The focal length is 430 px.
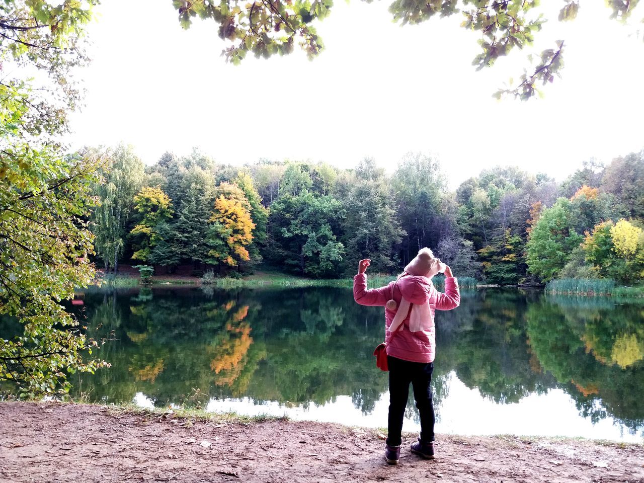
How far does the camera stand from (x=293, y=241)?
3816cm

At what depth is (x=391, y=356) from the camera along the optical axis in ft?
9.76

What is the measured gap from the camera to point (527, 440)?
363cm

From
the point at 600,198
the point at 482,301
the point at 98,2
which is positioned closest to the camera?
the point at 98,2

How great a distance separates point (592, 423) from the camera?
5.55m

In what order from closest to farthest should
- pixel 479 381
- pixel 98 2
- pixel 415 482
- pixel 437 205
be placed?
pixel 415 482, pixel 98 2, pixel 479 381, pixel 437 205

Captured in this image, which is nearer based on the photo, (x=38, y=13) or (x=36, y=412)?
(x=38, y=13)

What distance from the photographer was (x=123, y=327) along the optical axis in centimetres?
1221

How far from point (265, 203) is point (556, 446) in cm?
4001

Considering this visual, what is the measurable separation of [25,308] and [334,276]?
107ft

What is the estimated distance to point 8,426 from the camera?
357cm

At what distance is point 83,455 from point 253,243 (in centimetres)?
3365

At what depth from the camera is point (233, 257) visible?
3434 cm

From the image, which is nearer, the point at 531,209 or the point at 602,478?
the point at 602,478

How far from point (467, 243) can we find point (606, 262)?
9316 millimetres

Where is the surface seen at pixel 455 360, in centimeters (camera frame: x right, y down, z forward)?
(283, 254, 916)

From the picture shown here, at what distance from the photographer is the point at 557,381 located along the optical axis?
769 cm

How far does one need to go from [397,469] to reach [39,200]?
12.2 feet

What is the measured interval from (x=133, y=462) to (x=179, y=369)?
542 centimetres

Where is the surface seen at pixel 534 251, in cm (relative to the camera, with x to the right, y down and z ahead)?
(1521, 74, 3089)

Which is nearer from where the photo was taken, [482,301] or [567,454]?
[567,454]

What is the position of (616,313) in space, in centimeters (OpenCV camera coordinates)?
(1132, 278, 1662)

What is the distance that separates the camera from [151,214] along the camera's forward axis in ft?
105
